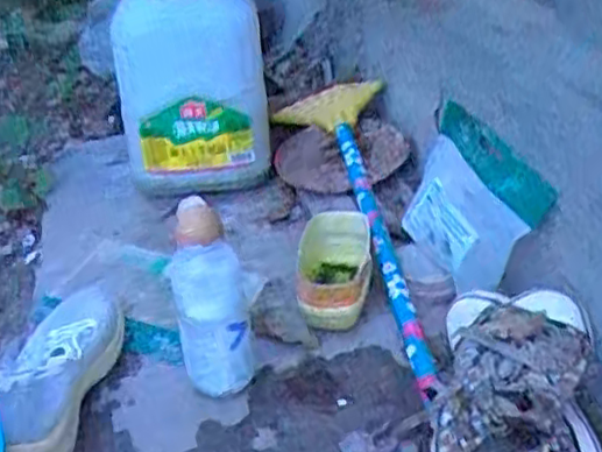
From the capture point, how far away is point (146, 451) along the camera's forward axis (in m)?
0.725

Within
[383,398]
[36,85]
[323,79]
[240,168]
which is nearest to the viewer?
[383,398]

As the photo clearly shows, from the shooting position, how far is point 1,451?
0.639m

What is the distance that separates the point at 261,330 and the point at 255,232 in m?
0.235

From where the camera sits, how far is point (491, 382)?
0.596 meters

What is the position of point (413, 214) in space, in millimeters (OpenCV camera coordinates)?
(137, -13, 959)

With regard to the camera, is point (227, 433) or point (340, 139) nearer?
point (227, 433)

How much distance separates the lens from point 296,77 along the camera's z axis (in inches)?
65.07

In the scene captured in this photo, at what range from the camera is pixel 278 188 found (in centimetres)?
109.0

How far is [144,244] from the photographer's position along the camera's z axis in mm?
1026

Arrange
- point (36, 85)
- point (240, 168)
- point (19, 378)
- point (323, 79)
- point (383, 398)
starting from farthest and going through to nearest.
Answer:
point (36, 85) → point (323, 79) → point (240, 168) → point (383, 398) → point (19, 378)

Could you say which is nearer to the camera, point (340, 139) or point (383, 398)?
point (383, 398)

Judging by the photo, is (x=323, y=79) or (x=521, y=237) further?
(x=323, y=79)

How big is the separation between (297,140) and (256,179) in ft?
0.300

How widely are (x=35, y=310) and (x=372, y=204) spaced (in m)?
0.423

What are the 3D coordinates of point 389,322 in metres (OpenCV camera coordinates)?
(0.093, 0.101, 0.834)

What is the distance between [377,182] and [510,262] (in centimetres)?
27.7

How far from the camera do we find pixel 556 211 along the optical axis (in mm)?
756

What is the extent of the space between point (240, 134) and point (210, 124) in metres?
0.048

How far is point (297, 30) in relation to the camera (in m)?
1.578

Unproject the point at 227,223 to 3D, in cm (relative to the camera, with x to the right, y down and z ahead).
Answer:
(-9.9, -0.4, 106.7)

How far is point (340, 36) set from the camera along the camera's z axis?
156.5 centimetres

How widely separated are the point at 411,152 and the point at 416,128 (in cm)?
3.3
